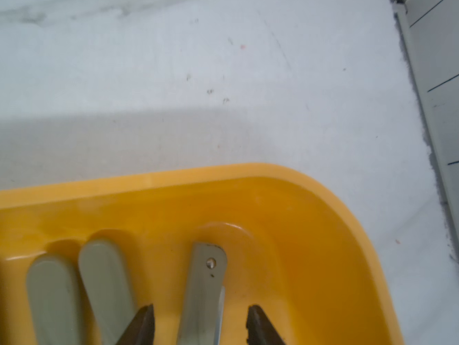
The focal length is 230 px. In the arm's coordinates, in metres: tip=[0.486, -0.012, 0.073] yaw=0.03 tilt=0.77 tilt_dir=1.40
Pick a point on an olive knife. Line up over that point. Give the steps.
Olive knife: pixel (206, 265)
Where the gripper would land: (191, 304)
Error right in the picture ≈ 0.009 m
Error up in the picture ≈ 0.019 m
Picture right, in the arm's axes = (cos(yaw), sin(yaw)) = (cos(0.03), sin(0.03)) = (1.000, 0.030)
Picture up, in the arm's axes = (-sin(yaw), cos(yaw)) = (-0.030, 1.000)
Move = error right · picture right + error up · picture up = 0.009 · (1.000, 0.030) + 0.019 · (-0.030, 1.000) = (0.008, 0.019) m
New position = tip + move = (0.486, -0.012) + (0.008, 0.019) = (0.494, 0.007) m
Distance to move = √(0.008² + 0.019²) = 0.021 m
Lined up before the move (within 0.02 m)? 0.021 ≥ 0.02, so no
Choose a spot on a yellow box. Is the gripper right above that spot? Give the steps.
Yellow box: pixel (309, 194)
Where the gripper would land: (191, 304)
Error right in the picture ≈ 0.040 m
Error up in the picture ≈ 0.046 m
Picture right, in the arm's axes = (cos(yaw), sin(yaw)) = (cos(0.03), sin(0.03)) = (1.000, 0.030)
Picture up, in the arm's axes = (-sin(yaw), cos(yaw)) = (-0.030, 1.000)
Move = error right · picture right + error up · picture up = 0.040 · (1.000, 0.030) + 0.046 · (-0.030, 1.000) = (0.039, 0.047) m
New position = tip + move = (0.486, -0.012) + (0.039, 0.047) = (0.525, 0.035) m
Distance to move = √(0.039² + 0.047²) = 0.061 m
Lined up (within 0.02 m)? 0.061 ≥ 0.02, so no
